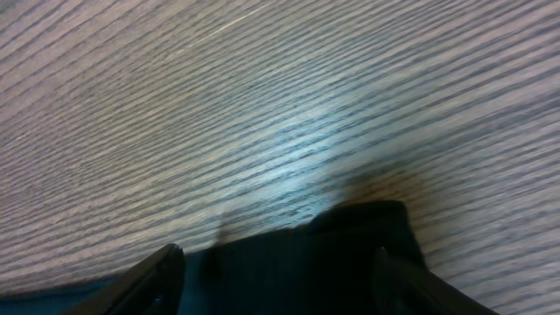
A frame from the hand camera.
the point at 378,54 compared to the point at 118,170, nearer	the point at 378,54
depth at the point at 122,12	5.9 inches
larger camera distance the point at 65,89 or the point at 508,24	the point at 65,89
range to the point at 172,57	5.5 inches
